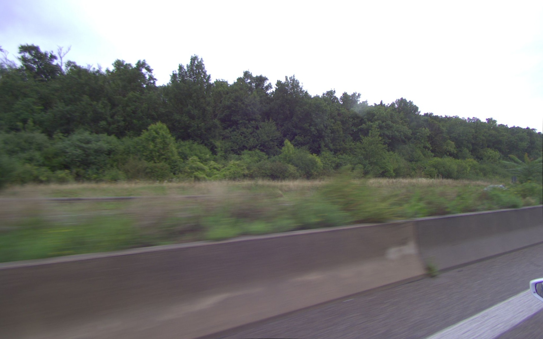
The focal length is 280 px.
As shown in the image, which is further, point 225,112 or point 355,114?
point 355,114

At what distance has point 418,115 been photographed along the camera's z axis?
236 ft

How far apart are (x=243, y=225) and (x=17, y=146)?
31.4 m

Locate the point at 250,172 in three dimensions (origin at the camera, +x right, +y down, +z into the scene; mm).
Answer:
(-2748, 145, 32640)

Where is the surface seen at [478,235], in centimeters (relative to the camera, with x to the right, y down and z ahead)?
(395, 118, 538)

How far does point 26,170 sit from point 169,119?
66.3 feet

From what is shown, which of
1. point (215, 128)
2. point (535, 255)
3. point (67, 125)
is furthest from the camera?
point (215, 128)

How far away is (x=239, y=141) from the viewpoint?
42.4 metres

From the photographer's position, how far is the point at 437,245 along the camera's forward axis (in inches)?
183

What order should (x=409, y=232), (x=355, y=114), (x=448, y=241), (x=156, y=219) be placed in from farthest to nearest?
(x=355, y=114)
(x=448, y=241)
(x=409, y=232)
(x=156, y=219)

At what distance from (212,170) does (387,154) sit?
35.9 metres

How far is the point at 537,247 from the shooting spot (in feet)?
19.1

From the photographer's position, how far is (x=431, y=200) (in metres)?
5.57

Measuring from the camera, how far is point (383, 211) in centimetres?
400

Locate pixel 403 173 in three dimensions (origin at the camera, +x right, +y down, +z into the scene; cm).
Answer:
(2467, 34, 5299)

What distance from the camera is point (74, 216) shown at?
2940 mm

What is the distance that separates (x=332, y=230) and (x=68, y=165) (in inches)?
1289

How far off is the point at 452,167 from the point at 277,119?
33790 millimetres

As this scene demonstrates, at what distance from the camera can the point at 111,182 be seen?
21503mm

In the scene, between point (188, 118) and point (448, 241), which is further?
point (188, 118)

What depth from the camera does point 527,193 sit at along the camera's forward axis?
8046 millimetres

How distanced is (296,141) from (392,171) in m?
17.1
